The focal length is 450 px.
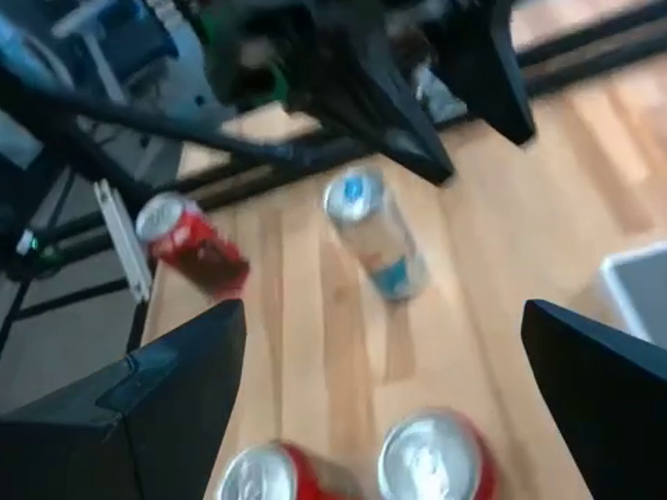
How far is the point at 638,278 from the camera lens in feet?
1.031

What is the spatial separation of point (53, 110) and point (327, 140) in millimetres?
304

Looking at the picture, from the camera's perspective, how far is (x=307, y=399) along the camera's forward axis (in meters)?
0.411

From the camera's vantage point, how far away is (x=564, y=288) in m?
0.370

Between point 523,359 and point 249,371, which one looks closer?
point 523,359

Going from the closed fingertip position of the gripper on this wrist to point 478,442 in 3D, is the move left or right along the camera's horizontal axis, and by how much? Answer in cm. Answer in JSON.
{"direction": "right", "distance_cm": 5.9}

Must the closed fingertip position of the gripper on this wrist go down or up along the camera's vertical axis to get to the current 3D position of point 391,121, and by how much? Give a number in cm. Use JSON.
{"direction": "up", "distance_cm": 7.1}

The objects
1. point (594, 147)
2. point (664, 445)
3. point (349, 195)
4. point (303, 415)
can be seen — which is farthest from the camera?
point (594, 147)

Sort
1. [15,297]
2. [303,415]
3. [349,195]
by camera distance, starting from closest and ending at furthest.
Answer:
[349,195], [303,415], [15,297]

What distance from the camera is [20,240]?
0.687 meters

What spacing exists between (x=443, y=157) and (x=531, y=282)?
0.808 ft

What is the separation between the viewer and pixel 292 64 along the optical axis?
189mm

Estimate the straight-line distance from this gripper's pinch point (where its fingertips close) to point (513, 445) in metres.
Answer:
0.274

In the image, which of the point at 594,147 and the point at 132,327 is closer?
the point at 594,147

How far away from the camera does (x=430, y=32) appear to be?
0.234 m

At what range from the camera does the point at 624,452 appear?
73 mm

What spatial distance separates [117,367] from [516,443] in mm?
325

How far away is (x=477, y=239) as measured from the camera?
1.412ft

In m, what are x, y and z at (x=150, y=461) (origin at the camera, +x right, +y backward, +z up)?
(-0.026, -0.067, -0.031)

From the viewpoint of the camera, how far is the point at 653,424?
6.6cm

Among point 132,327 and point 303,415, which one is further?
point 132,327

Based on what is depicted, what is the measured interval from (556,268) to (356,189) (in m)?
0.190

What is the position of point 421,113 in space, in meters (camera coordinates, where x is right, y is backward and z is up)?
(0.036, -0.182, 0.056)

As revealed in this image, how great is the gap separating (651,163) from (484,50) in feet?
0.925

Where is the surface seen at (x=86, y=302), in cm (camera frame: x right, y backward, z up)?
(-109.5, -206.0, -23.2)

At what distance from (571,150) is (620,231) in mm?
106

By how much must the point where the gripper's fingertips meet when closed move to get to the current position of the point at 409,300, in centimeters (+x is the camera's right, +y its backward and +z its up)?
(5.6, -31.6, -3.0)
